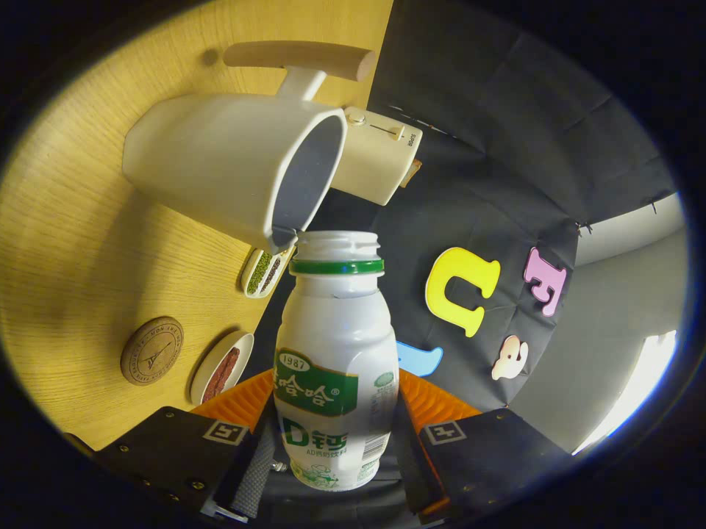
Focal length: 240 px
**Question:** Is the cream boxy appliance seen at 378,150 nearer the camera than the white bottle seen at 335,367, or is it the reverse? Answer in JSON.
**Answer:** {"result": "white bottle"}

**Question:** Camera distance of the round cork coaster seen at 151,350, in cm? Answer in JSON.
**Answer:** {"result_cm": 15.2}

**Question:** Camera-to-white cup seen at 231,164 range, in cm? Answer in JSON.
**Answer:** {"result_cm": 5.8}

**Question:** How much further from the lens than the spot at 315,206 is the spot at 473,203, in cm? Answer in JSON.
**Answer:** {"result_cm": 65.9}

